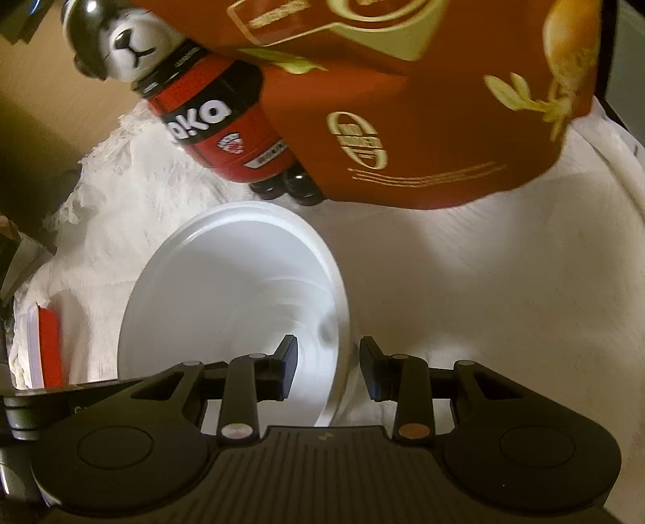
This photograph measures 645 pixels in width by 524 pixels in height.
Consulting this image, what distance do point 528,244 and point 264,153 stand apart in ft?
0.587

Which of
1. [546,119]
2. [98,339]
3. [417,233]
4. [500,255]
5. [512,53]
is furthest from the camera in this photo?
[98,339]

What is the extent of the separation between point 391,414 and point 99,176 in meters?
0.417

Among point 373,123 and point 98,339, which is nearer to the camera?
point 373,123

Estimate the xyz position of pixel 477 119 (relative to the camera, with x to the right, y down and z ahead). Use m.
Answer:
(0.074, -0.072, 0.116)

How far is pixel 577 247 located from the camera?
0.465ft

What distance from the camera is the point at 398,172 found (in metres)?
0.162

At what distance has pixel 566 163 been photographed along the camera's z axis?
158 mm

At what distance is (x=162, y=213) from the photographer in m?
0.293

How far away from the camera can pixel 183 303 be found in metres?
0.154

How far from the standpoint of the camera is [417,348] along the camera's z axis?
0.170m

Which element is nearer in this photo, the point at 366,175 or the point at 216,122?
the point at 216,122

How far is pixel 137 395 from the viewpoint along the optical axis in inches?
2.46

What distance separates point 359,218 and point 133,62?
181 mm

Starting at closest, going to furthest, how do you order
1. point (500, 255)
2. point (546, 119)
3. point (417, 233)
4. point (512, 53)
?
point (512, 53), point (546, 119), point (500, 255), point (417, 233)

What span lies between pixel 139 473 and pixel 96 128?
0.411 meters

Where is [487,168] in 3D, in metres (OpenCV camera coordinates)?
(0.097, -0.060, 0.150)

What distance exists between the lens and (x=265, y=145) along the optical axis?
0.561 ft

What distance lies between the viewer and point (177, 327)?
15.3 centimetres

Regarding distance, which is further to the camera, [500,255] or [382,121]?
[500,255]

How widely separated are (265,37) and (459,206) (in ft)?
0.522

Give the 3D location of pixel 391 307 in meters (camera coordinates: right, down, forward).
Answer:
(0.043, 0.024, 0.186)

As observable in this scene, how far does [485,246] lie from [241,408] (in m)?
0.171
